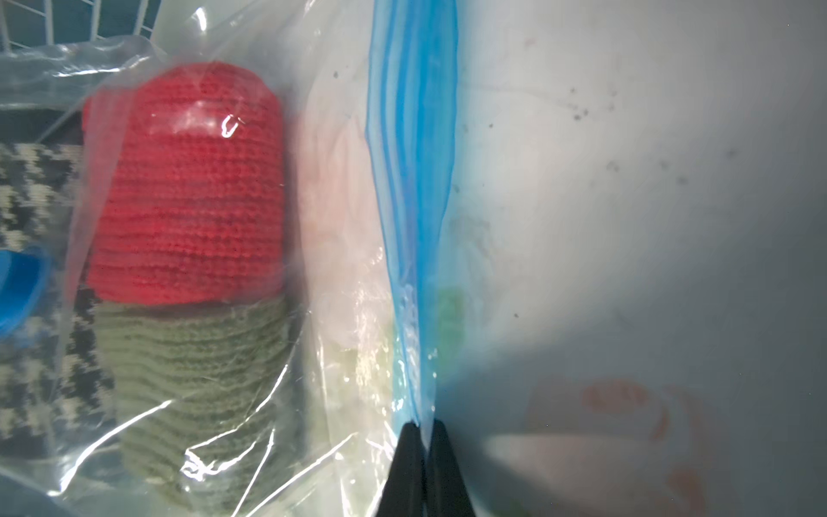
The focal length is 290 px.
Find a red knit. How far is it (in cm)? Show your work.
Location: (191, 225)
Edges: (183, 303), (194, 64)
Span in the image = sqrt((194 - 183)^2 + (303 - 64)^2) = 239 px
True span ≈ 8.2 cm
Distance = focal length * true span / span in the image = 290 * 8.2 / 239 = 9.9 cm
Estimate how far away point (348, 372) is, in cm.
11.0
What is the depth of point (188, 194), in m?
0.10
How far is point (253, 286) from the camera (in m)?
0.11
